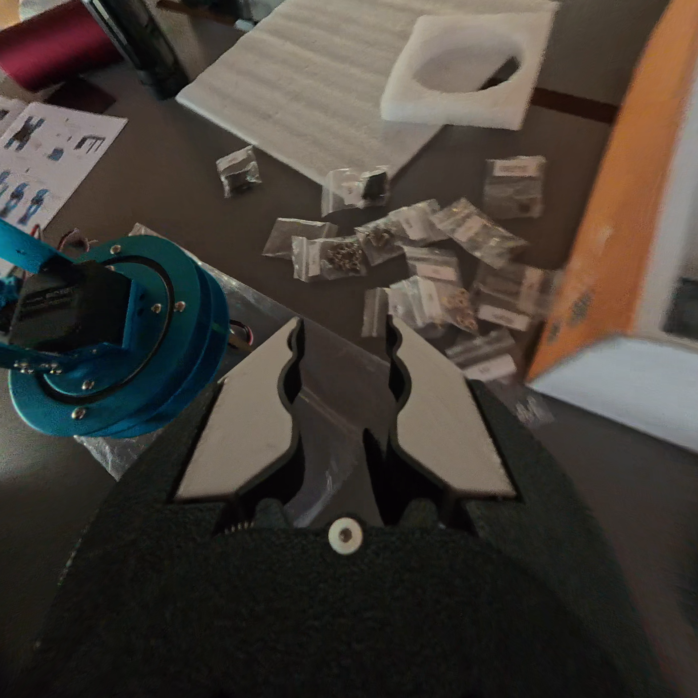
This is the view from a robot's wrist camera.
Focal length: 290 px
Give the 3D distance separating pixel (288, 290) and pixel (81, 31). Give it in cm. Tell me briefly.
50 cm or so.
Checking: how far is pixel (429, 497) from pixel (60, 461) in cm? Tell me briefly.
Somewhere around 29 cm.
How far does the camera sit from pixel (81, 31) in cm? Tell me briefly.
The depth is 38 cm.
